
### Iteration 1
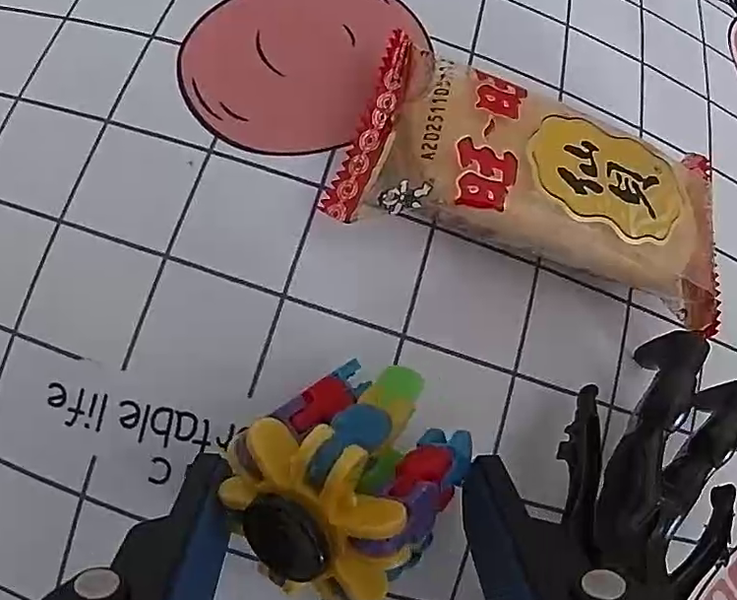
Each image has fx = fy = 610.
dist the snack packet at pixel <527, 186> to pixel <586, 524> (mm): 75

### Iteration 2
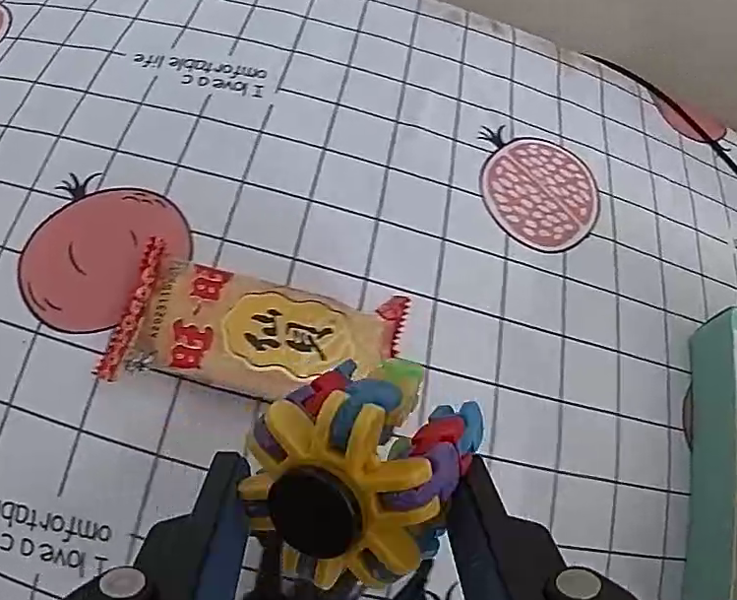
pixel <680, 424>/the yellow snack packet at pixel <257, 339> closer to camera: yellow snack packet at pixel <257, 339>

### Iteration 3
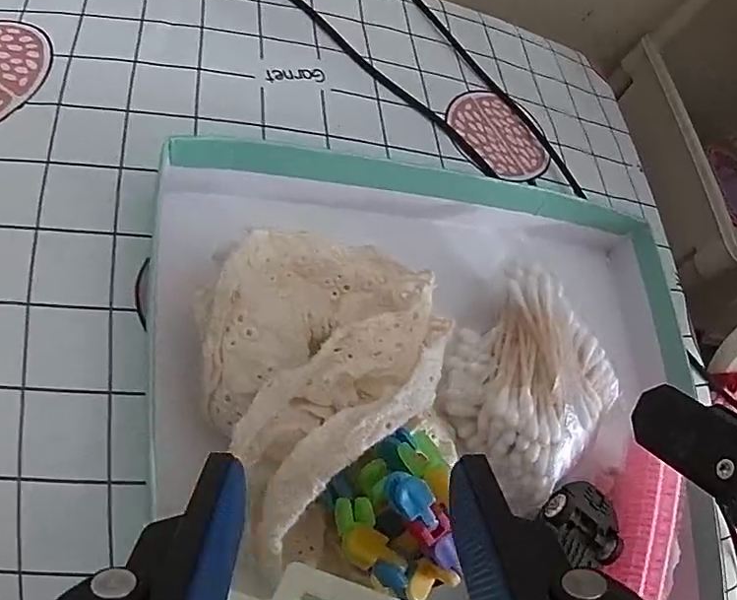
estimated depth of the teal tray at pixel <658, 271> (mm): 274
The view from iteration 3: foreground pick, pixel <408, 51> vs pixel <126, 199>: pixel <126, 199>
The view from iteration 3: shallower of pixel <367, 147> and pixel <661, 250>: pixel <367, 147>
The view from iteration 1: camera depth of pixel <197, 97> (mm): 148
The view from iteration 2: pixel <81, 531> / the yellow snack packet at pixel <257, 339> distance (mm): 90
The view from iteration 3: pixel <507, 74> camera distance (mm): 344
